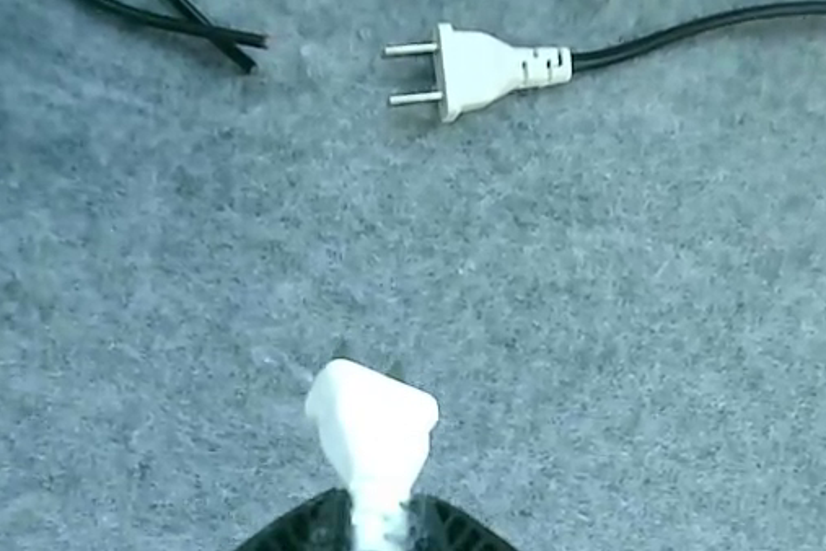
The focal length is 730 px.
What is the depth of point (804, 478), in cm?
23.8
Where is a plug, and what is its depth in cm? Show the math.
Location: (478, 67)
Endpoints: (463, 31), (488, 103)
Apparent size = sqrt((488 - 463)^2 + (103 - 31)^2) = 76 px
True size: about 1.9 cm
Distance = focal length * true size / apparent size = 730 * 1.9 / 76 = 18.2 cm
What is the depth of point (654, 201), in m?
0.22
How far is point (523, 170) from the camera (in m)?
0.21
